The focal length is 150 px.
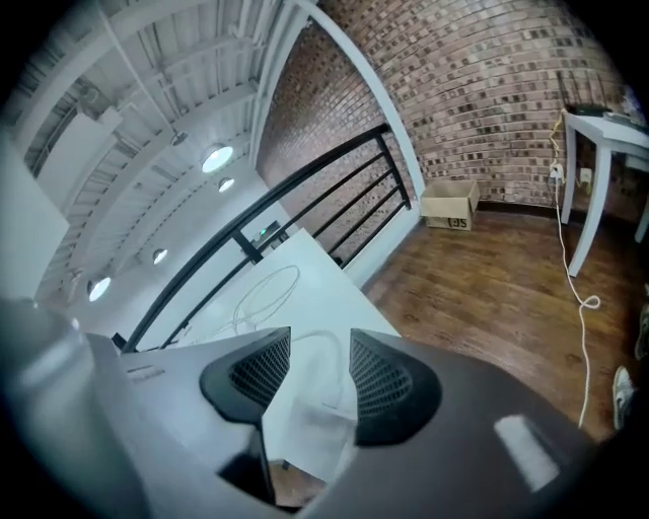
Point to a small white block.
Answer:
[318, 420]

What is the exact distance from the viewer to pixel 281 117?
193.1cm

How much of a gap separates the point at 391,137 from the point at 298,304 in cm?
157.8

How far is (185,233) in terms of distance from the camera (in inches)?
162.92

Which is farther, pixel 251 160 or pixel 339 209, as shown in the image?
pixel 251 160

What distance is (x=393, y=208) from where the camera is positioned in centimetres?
172.0

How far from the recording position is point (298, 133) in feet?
6.49

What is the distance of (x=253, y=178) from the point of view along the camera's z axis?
490.9cm

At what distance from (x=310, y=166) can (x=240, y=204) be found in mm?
5051

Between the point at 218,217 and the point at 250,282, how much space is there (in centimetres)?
549.4

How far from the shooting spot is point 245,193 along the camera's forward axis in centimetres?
489.9

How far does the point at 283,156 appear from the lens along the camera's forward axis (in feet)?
9.32

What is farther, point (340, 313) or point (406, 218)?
point (406, 218)

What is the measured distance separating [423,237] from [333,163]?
1.59 m

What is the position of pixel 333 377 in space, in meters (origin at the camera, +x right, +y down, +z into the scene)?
(0.010, 0.121, 0.126)

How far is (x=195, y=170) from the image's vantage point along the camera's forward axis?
9.257ft

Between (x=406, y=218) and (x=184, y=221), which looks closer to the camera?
(x=406, y=218)

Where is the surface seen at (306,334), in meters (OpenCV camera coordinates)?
(-0.022, 0.106, 0.190)
